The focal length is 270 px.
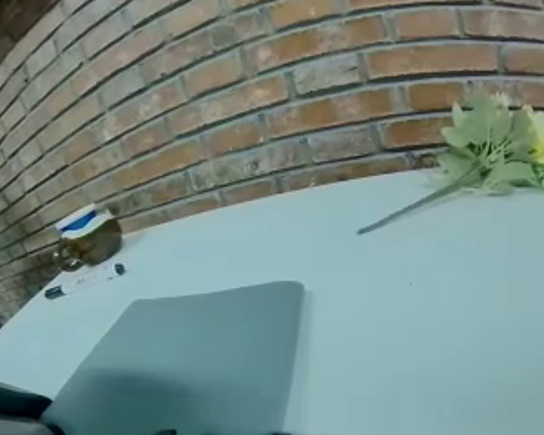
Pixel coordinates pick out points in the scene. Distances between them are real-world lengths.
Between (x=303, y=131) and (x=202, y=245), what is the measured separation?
30.0cm

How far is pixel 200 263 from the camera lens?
0.938 feet

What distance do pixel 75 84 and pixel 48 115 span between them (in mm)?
121

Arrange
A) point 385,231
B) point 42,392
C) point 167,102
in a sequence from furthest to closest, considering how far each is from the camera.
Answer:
point 167,102 → point 385,231 → point 42,392

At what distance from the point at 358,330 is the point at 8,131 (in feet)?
3.14

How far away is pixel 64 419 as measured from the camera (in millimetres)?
95

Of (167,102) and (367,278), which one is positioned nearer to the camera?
(367,278)

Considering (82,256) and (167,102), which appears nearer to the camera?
(82,256)

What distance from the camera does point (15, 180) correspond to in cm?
65.0

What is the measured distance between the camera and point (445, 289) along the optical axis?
16.4 cm

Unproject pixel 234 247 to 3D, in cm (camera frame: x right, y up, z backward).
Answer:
(-4.1, -3.2, -30.1)

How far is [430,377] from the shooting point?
10.8cm

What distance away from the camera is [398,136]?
492 millimetres

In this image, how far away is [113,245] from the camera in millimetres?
411

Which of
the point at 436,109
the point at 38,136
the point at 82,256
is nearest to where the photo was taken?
the point at 82,256

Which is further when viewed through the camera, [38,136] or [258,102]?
[38,136]

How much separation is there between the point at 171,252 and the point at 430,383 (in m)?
0.32

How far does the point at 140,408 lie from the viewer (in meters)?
0.10

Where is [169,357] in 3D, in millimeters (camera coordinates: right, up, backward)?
(-54, -73, -125)

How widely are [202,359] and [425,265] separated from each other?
0.17m

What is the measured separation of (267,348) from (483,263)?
0.550 ft

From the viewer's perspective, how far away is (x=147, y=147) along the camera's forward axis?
22.38 inches

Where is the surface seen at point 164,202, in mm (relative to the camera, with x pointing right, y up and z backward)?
(-244, 43, -611)
